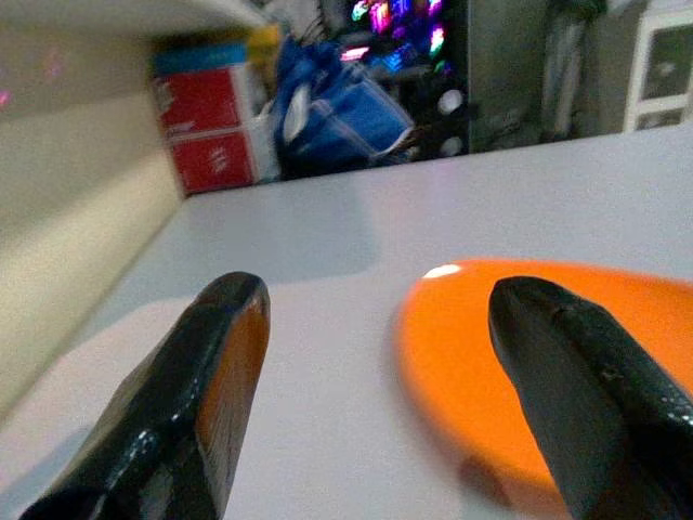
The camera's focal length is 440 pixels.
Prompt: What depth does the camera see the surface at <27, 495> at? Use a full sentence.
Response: Relative to the camera, the surface at <27, 495> sits at a depth of 244 millimeters.

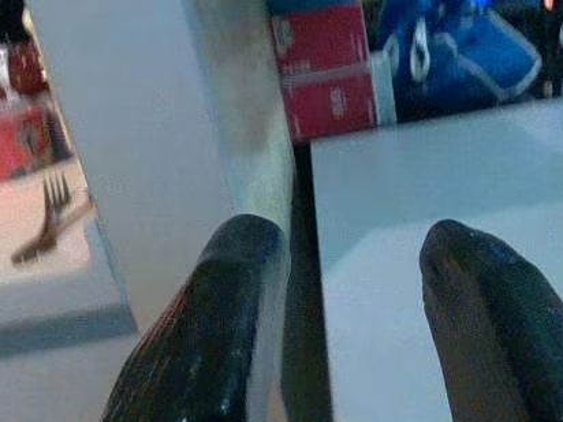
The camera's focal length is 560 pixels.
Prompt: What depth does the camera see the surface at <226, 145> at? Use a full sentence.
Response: Relative to the camera, the surface at <226, 145> sits at a depth of 363 millimeters.

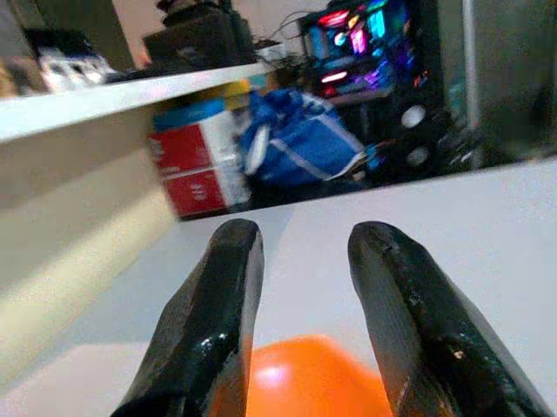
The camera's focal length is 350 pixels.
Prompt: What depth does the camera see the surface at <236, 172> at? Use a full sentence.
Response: Relative to the camera, the surface at <236, 172> sits at a depth of 835 millimeters.

